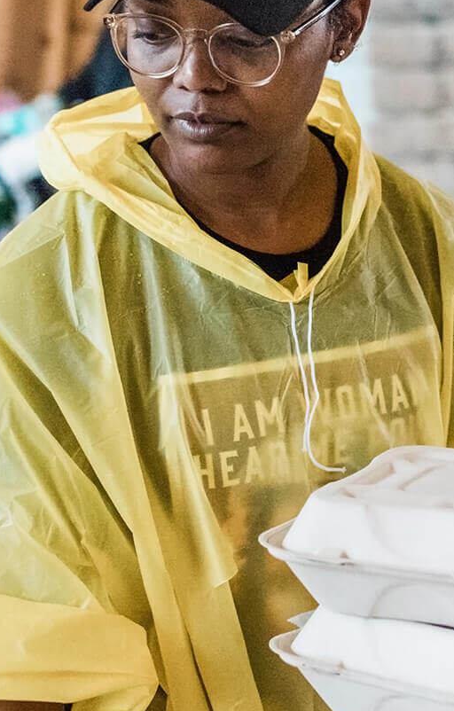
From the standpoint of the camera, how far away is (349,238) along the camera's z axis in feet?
4.54

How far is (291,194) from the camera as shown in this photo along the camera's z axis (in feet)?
4.65

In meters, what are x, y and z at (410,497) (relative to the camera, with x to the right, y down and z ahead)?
(0.14, 0.11, 1.06)

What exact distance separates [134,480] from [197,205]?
281 mm

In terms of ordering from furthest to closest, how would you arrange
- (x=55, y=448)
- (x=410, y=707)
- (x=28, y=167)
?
(x=28, y=167), (x=55, y=448), (x=410, y=707)

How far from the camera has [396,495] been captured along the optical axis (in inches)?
41.9

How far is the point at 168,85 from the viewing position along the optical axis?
4.10 feet

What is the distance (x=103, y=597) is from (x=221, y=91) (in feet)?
1.48

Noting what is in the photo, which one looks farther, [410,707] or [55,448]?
[55,448]

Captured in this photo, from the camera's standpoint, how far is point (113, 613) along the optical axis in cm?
121

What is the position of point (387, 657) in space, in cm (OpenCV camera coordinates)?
(12, 22, 105)

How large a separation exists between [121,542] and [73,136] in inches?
15.7

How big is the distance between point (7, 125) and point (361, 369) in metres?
2.50

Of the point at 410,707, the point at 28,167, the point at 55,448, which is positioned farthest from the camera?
the point at 28,167

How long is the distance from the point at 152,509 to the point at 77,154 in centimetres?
34

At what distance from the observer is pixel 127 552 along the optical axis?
4.17 feet

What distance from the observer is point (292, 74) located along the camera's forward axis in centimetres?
129

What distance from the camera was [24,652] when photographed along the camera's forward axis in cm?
116

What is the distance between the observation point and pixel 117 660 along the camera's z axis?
1193mm

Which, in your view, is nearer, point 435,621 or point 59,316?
point 435,621

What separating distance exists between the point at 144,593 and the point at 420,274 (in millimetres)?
441

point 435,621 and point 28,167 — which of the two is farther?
point 28,167

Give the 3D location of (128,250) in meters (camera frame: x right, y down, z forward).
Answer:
(-0.09, -0.10, 1.32)
